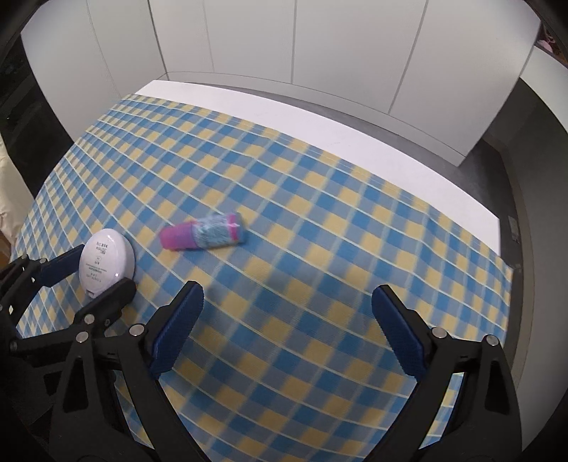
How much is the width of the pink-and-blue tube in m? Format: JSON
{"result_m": 0.021}
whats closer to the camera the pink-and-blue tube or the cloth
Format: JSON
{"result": "pink-and-blue tube"}
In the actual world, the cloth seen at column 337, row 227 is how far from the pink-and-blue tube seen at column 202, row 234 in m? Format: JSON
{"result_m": 0.091}
